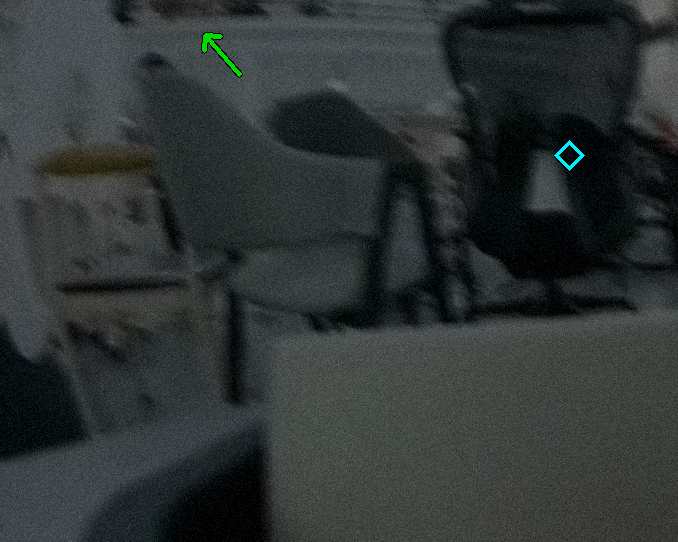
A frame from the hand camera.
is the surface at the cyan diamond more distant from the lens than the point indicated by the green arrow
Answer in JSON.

{"result": false}

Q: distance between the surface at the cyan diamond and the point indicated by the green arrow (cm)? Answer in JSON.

{"result_cm": 580.0}

